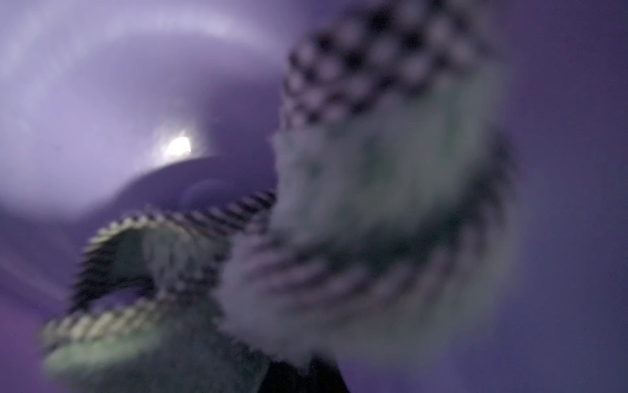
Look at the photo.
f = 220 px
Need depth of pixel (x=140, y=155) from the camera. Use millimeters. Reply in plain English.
The distance between the lens and pixel (x=140, y=155) is 62 mm.
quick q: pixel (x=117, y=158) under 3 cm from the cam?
No.
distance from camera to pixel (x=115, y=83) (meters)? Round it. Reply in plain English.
The range from the camera to pixel (x=115, y=83) is 0.05 m.
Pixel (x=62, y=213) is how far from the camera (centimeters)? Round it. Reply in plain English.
Along the camera's viewing axis, pixel (x=62, y=213) is 6 cm out.
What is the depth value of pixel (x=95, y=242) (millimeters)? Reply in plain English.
Looking through the camera, pixel (x=95, y=242) is about 62 mm away.
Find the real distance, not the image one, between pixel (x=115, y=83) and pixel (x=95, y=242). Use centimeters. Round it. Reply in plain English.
The distance from pixel (x=115, y=83) to pixel (x=95, y=242) is 4 cm.
